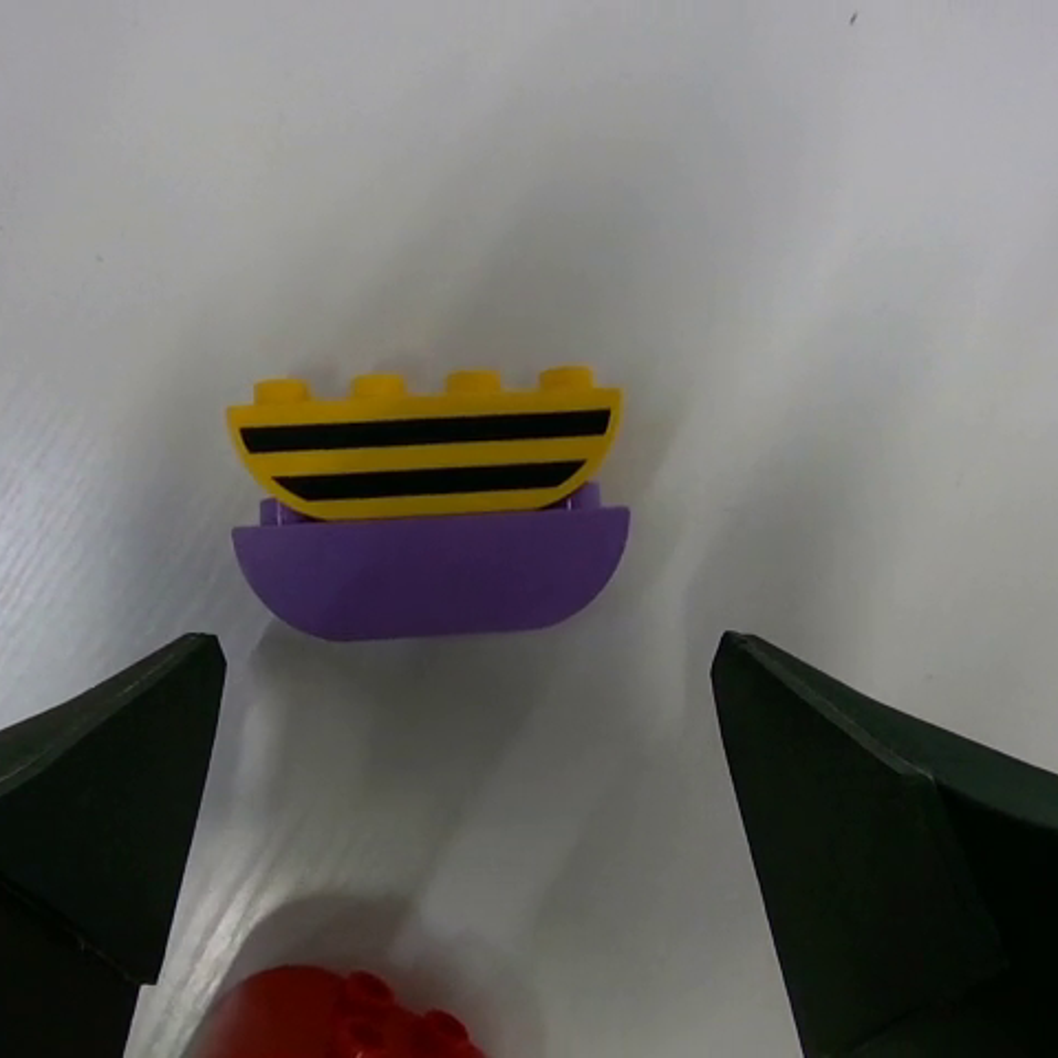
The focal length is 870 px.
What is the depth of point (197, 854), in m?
0.164
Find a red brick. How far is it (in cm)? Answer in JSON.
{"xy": [347, 1019], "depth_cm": 14.6}
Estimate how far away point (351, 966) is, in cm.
16.5
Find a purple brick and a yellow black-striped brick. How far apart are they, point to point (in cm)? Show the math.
Purple brick: at (433, 574), depth ≈ 13.7 cm
Yellow black-striped brick: at (422, 441), depth ≈ 13.8 cm
Gap across the image ≈ 2.1 cm
Depth gap = 13.8 − 13.7 = 0.1 cm
Distance = √(gap across the image² + depth gap²) = √(2.1² + 0.1²) = 2.1 cm
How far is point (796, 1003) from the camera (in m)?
0.114
